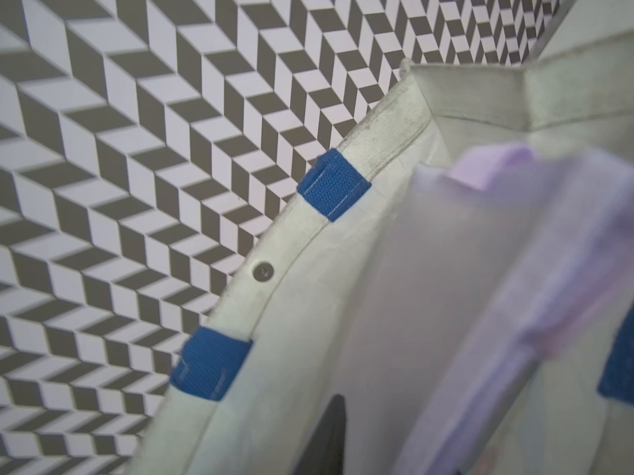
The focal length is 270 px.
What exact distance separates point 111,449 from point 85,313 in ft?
0.58

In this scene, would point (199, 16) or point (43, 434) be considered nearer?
point (199, 16)

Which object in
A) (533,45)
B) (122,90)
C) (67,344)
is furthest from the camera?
(533,45)

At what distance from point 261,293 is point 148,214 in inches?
6.72

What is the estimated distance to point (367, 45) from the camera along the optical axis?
0.32 meters

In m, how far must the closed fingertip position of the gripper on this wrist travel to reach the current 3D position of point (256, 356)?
0.09

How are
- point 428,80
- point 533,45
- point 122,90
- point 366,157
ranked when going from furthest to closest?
point 533,45
point 122,90
point 366,157
point 428,80

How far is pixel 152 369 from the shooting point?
0.33m

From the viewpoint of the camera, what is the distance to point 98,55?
0.23 metres

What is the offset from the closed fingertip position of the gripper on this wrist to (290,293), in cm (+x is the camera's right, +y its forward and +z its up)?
(-3.1, 8.2, 2.1)

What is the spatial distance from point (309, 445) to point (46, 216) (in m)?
0.28

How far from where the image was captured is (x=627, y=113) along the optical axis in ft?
0.26

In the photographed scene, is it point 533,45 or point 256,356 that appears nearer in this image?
point 256,356

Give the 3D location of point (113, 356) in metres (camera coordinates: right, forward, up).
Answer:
(-0.207, 0.309, -0.118)

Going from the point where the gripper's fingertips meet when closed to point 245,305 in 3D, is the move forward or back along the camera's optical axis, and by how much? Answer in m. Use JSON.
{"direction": "forward", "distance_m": 0.076}

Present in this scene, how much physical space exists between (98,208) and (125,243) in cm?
3.5

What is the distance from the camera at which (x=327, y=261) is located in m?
0.17

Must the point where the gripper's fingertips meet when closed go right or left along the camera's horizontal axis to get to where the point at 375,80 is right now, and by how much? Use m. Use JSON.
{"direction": "right", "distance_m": 0.060}

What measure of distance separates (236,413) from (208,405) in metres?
0.02

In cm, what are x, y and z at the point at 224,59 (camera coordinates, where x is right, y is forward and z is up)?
(-7.9, 26.3, 14.9)

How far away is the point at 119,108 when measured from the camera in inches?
9.62

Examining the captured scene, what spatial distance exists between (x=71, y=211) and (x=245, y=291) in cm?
18.5

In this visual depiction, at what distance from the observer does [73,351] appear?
291 millimetres

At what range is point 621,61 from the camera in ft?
0.24

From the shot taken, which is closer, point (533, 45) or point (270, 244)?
point (270, 244)

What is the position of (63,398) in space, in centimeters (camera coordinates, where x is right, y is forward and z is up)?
(-24.7, 30.1, -15.0)

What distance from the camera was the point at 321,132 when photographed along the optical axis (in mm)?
327
